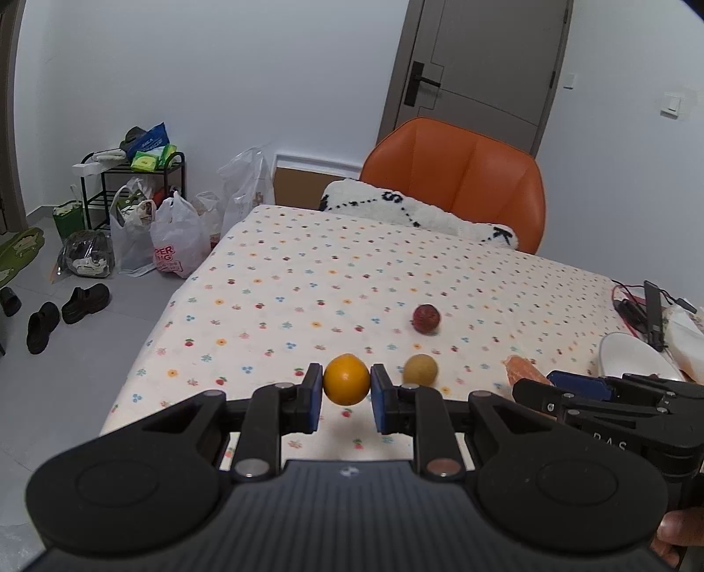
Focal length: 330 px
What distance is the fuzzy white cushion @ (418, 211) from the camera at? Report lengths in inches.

28.9 inches.

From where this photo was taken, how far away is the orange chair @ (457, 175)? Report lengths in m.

0.785 meters.

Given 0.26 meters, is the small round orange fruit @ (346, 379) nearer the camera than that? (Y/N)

Y.

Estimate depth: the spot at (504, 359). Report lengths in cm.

28.5 centimeters.

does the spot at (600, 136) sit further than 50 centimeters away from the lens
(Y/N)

Y.

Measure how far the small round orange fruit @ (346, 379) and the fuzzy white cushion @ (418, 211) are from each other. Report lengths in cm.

65.5 centimeters.

